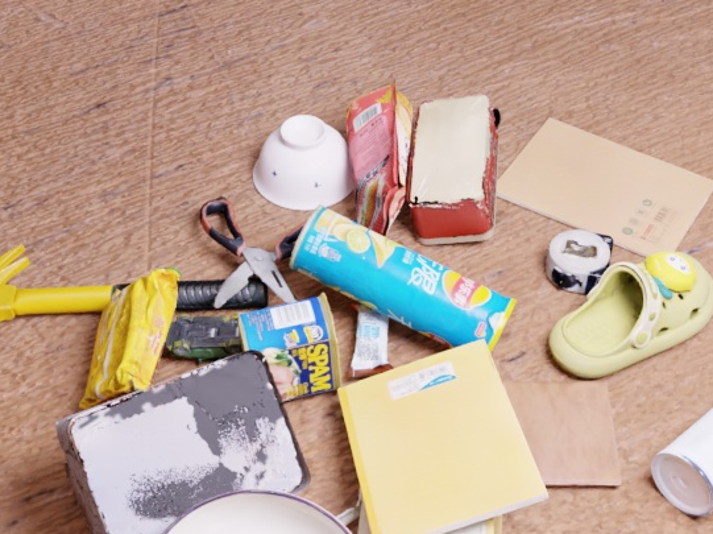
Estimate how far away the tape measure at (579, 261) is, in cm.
123.4
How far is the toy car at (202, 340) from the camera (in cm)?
116.3
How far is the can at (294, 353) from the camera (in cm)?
111.2
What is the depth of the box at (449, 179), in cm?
128.7
